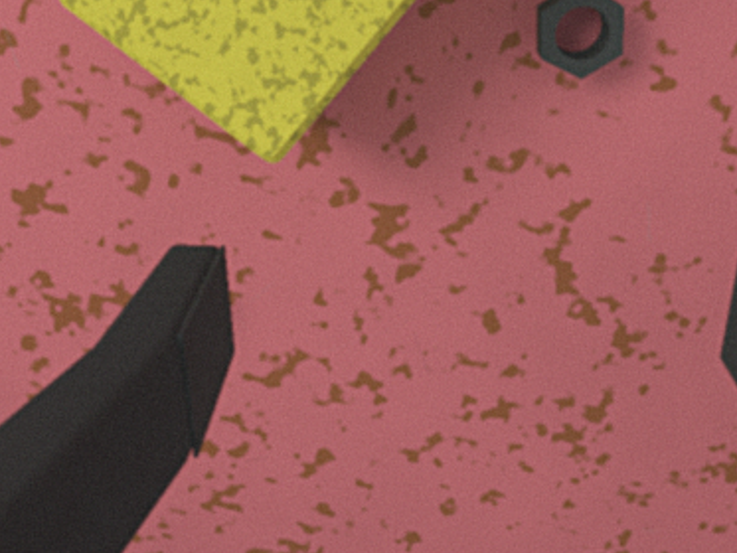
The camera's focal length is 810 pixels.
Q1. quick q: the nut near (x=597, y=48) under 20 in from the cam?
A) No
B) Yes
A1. B) Yes

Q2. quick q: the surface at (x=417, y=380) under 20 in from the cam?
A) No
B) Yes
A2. B) Yes

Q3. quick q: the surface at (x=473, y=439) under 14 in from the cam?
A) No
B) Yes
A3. B) Yes

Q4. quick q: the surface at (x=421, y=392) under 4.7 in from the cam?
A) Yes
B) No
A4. B) No

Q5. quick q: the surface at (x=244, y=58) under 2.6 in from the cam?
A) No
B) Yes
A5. A) No

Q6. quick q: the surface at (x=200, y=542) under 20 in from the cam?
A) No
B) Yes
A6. B) Yes

